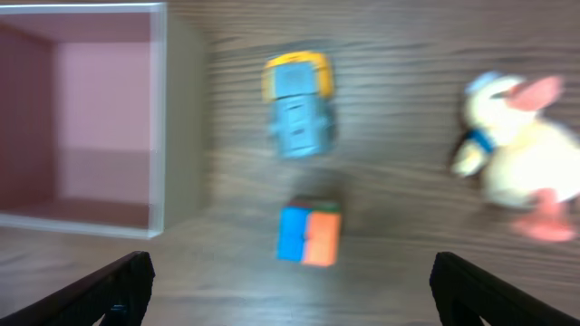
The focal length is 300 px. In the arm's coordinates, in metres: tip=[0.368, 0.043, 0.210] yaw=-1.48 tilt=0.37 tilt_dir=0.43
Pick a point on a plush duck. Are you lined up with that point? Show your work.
Plush duck: at (518, 144)
Going straight down, the gripper lands at: (315, 178)
Gap right in the image ≈ 0.164 m
Gap up in the image ≈ 0.038 m
Image right, in the arm's axes = (cos(yaw), sin(yaw)) = (cos(-1.48), sin(-1.48)) = (0.091, -0.996)
Image up, in the arm's axes = (-sin(yaw), cos(yaw)) = (0.996, 0.091)
Move = gap right * image right + gap up * image up = 0.164 * (0.091, -0.996) + 0.038 * (0.996, 0.091) = (0.053, -0.160) m
Target = tip + move = (0.368, 0.043) + (0.053, -0.160) = (0.421, -0.117) m
Distance to move = sqrt(0.053^2 + (-0.160)^2) = 0.169 m
Lined up (within 0.02 m)? 0.169 >= 0.02, so no
